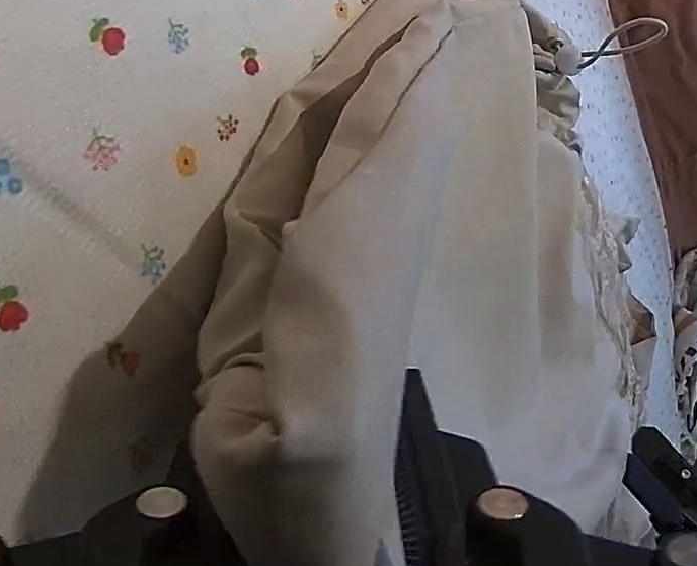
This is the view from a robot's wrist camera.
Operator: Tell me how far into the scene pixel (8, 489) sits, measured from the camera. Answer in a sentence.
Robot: Pixel (8, 489) is at a depth of 8.0 cm.
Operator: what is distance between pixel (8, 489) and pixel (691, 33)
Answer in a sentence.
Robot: Pixel (691, 33) lies at a distance from pixel (8, 489) of about 90.6 cm.
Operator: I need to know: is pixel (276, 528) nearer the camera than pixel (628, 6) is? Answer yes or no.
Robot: Yes
